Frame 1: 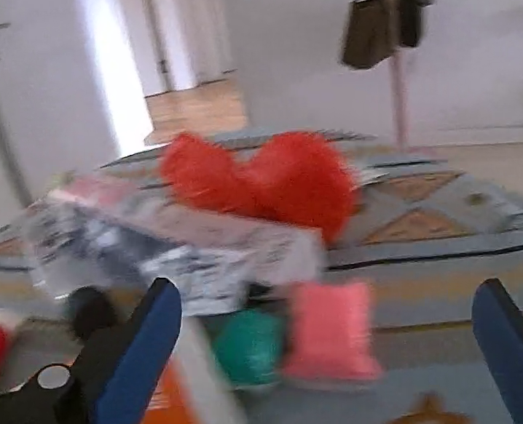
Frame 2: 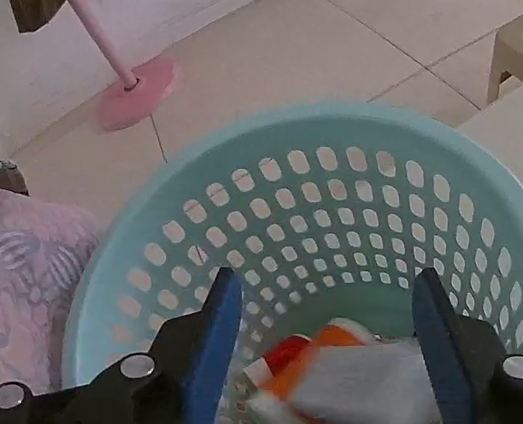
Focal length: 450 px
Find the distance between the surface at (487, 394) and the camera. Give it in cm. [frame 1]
19.9 cm
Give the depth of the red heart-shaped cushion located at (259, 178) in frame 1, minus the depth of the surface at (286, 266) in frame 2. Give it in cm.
-7.7 cm
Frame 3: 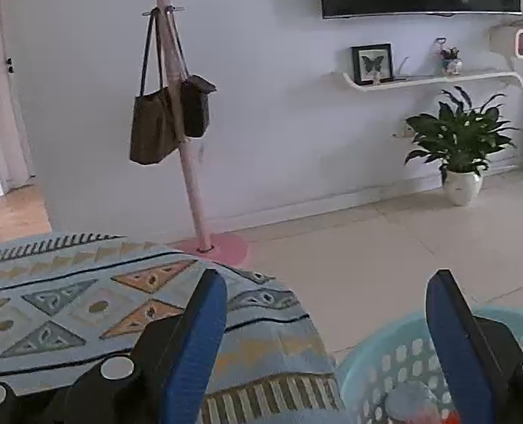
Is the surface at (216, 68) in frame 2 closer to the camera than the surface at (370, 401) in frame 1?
No
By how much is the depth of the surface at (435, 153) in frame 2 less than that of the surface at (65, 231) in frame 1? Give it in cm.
11.0 cm
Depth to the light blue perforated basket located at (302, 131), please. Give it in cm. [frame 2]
27.5 cm
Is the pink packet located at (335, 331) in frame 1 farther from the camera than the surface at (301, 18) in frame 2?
No
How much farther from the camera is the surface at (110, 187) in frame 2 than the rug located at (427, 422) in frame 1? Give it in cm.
116.8 cm
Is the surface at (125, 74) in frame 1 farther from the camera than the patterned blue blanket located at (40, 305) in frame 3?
Yes
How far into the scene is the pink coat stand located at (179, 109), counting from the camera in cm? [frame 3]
154.5 cm
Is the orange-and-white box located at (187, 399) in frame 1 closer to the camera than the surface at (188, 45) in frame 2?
Yes
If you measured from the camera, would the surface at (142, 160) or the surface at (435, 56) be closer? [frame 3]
The surface at (142, 160)
